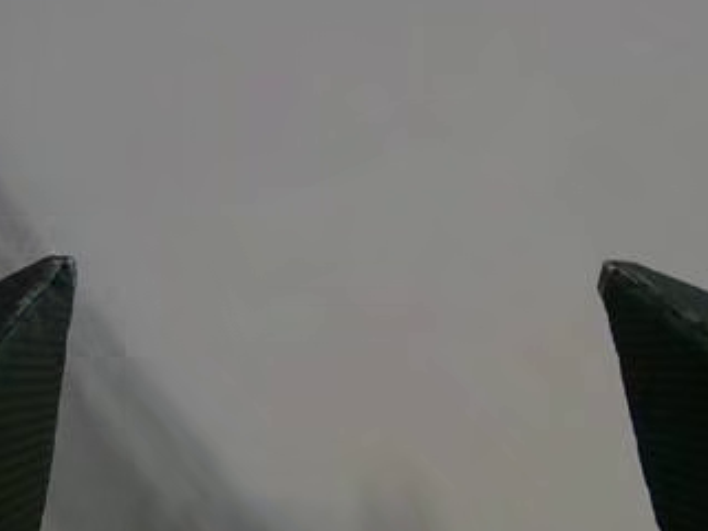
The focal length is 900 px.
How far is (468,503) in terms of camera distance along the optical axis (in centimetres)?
29.7

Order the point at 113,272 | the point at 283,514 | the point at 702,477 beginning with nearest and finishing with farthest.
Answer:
1. the point at 702,477
2. the point at 283,514
3. the point at 113,272

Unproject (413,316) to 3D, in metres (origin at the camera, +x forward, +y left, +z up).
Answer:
(0.342, -0.022, -0.019)

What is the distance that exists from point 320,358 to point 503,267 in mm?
83

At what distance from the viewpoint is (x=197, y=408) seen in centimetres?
31.8

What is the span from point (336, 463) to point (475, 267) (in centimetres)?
9.9

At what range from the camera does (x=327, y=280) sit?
1.155 feet

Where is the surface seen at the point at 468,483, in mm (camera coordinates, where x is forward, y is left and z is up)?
(302, -36, -70)

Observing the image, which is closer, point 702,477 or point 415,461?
point 702,477

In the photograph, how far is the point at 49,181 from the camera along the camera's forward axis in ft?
1.29

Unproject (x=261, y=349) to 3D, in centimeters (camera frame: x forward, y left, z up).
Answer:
(33.2, 3.4, -3.1)

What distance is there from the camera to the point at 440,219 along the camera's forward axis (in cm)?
37.4

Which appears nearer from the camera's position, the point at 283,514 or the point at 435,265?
the point at 283,514

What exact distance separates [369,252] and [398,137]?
7.0 cm

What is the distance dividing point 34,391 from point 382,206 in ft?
0.95

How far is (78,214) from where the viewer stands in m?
0.38

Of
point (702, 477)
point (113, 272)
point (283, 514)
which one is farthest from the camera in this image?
point (113, 272)

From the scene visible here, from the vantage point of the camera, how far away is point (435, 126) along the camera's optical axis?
0.41 m

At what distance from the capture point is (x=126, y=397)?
1.073 ft

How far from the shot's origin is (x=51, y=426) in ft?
0.33

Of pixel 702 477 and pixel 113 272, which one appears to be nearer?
pixel 702 477

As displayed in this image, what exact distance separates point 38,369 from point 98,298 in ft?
0.86

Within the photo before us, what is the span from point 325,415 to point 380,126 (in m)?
0.15
